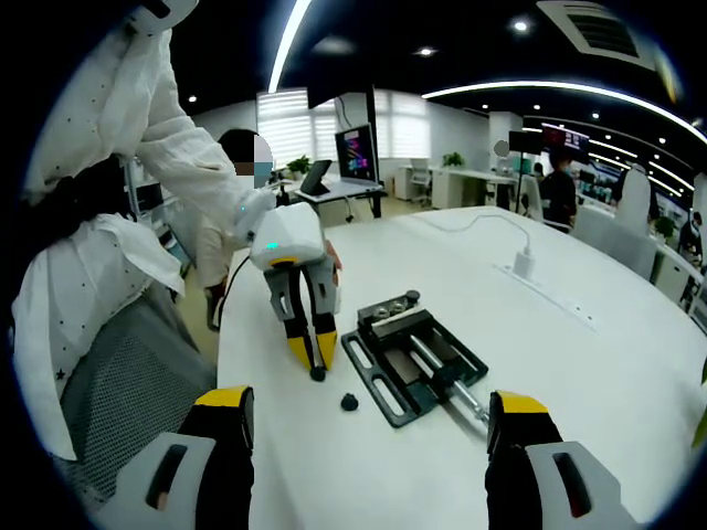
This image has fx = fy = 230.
distance camera to the point at (360, 110): 368cm
the point at (231, 383) depth value: 25cm
the point at (474, 124) depth value: 437cm
depth of the point at (383, 445): 19cm
depth of the point at (429, 369): 24cm
distance from camera to the point at (411, 124): 403cm
camera depth of the point at (402, 173): 404cm
spatial distance the point at (429, 369) to the point at (383, 445): 10cm
